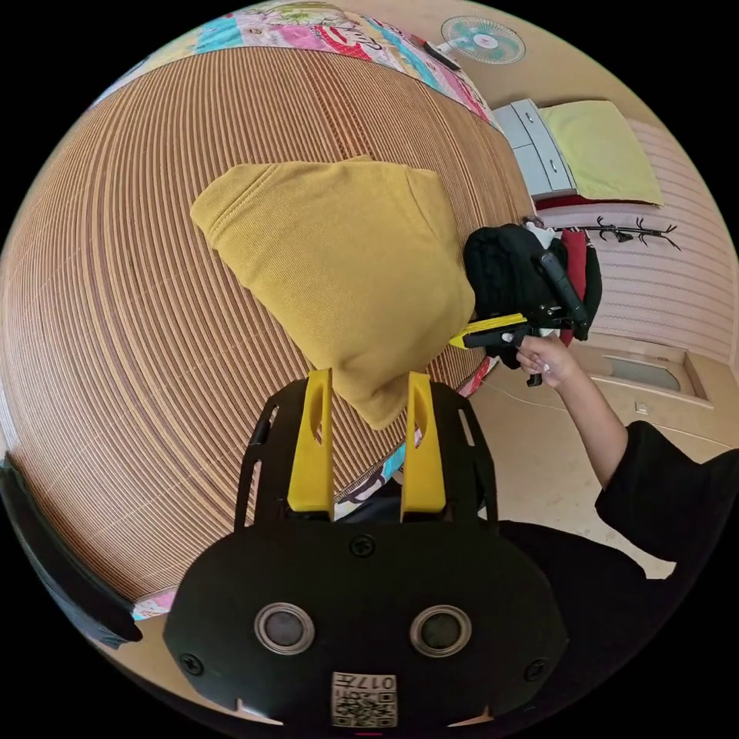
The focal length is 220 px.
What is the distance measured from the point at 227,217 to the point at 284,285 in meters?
0.080

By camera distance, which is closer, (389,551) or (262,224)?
(389,551)

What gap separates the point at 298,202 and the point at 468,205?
387 mm

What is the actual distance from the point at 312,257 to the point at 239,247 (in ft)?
0.214

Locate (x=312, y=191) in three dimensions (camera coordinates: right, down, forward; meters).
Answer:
(-0.056, -0.174, 0.155)

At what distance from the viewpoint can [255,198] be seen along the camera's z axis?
130 millimetres

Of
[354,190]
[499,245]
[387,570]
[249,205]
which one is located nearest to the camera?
[387,570]

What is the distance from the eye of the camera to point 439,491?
0.066 meters

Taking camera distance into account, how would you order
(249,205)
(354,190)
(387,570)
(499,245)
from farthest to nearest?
1. (499,245)
2. (354,190)
3. (249,205)
4. (387,570)

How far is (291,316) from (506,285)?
1.325 feet

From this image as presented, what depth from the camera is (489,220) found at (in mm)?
402

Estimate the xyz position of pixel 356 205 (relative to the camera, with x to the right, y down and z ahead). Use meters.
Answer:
(-0.016, -0.177, 0.182)

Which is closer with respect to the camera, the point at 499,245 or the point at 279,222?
the point at 279,222

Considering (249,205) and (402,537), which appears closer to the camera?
(402,537)

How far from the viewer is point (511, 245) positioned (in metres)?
0.306

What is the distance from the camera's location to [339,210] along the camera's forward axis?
175mm

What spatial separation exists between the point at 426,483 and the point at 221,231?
0.218 metres

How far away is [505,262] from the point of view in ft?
1.099

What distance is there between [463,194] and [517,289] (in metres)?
0.228

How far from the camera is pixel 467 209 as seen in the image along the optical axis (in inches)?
13.47

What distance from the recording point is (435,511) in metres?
0.061

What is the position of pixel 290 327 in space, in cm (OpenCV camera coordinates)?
(-7.6, -4.6, 19.1)

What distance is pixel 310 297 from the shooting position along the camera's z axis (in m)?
0.184
